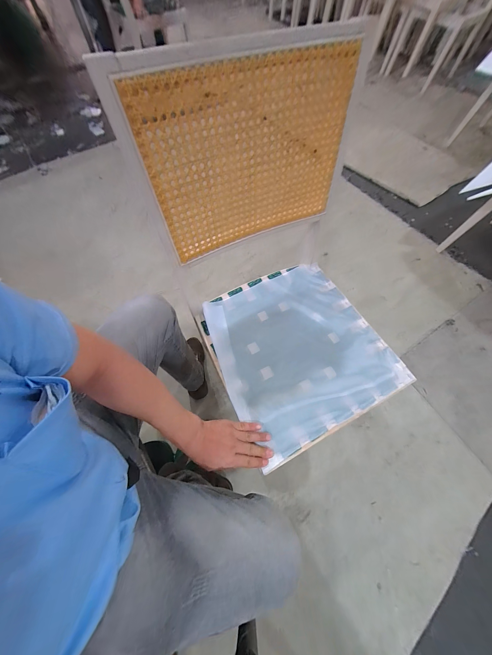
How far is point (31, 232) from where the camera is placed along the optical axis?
4.682 feet

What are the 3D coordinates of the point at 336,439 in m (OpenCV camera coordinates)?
(0.376, 0.468, 0.929)

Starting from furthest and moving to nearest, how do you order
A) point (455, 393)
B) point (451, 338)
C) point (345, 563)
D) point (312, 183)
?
point (451, 338) > point (455, 393) > point (345, 563) > point (312, 183)

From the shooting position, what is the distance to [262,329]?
0.626 metres

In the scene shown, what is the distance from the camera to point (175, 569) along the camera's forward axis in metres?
0.324

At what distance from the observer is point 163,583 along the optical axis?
1.023 feet

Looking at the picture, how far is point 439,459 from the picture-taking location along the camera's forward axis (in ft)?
2.840

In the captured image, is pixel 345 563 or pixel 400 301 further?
pixel 400 301

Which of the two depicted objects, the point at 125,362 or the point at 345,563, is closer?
the point at 125,362

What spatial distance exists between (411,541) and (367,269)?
118.0cm

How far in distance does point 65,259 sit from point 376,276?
1.858 metres

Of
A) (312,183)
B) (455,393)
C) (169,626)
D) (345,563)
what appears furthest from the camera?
(455,393)

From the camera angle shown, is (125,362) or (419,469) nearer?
(125,362)

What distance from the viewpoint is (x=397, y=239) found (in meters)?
1.317

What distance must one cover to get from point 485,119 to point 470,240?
992 millimetres

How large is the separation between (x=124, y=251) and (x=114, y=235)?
110mm

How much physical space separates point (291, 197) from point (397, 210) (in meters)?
1.331

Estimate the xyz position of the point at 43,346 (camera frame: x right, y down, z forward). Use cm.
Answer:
(-22.5, 2.1, 24.8)

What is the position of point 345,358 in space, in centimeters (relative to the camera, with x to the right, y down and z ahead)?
(26.4, 8.1, 59.1)

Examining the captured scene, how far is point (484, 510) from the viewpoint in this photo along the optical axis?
31.74 inches

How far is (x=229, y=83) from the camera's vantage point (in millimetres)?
320

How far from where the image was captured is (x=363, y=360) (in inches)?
23.09

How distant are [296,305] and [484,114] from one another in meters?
2.319
